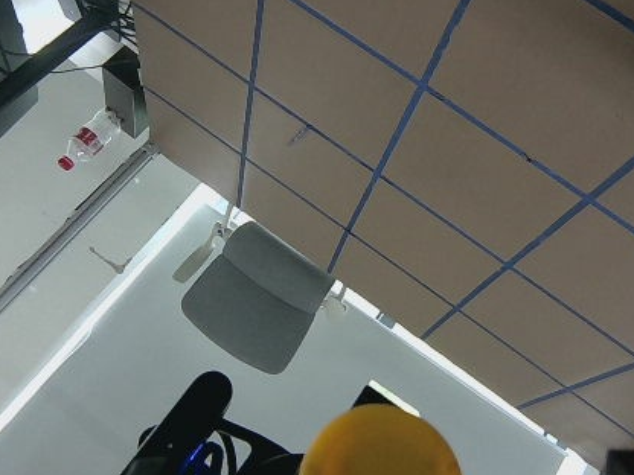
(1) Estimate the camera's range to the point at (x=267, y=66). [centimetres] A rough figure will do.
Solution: Approx. 101 centimetres
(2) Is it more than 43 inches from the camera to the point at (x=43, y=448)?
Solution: Yes
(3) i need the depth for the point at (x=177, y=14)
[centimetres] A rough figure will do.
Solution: Approx. 104 centimetres
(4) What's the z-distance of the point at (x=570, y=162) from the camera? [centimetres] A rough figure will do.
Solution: Approx. 80 centimetres
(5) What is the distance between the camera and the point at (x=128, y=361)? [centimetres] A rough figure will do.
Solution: Approx. 246 centimetres
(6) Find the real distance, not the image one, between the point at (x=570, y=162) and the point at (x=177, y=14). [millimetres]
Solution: Approx. 602 millimetres
